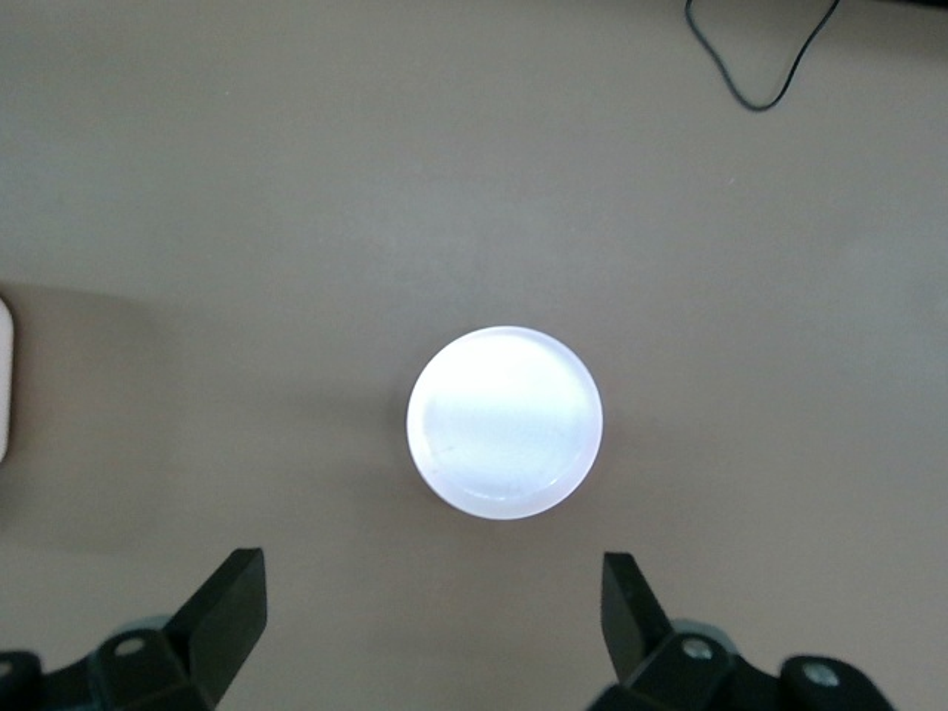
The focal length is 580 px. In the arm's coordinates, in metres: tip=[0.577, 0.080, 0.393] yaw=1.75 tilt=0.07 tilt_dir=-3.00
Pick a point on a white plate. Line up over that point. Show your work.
White plate: pixel (505, 408)
Where the gripper would land: (462, 400)
Offset right in the image ≈ 0.042 m
Offset up in the image ≈ -0.008 m
Image right, in the arm's axes = (cos(yaw), sin(yaw)) = (cos(1.75), sin(1.75)) = (-0.178, 0.984)
Image up, in the arm's axes = (-sin(yaw), cos(yaw)) = (-0.984, -0.178)
Move = offset right · image right + offset up · image up = 0.042 · (-0.178, 0.984) + (-0.008) · (-0.984, -0.178) = (0.000, 0.043) m
Goal = tip + move = (0.577, 0.080) + (0.000, 0.043) = (0.577, 0.123) m
Length of the move = √(0.000² + 0.043²) = 0.043 m
Lined up to begin with (within 0.02 m)? 0.043 ≥ 0.02, so no
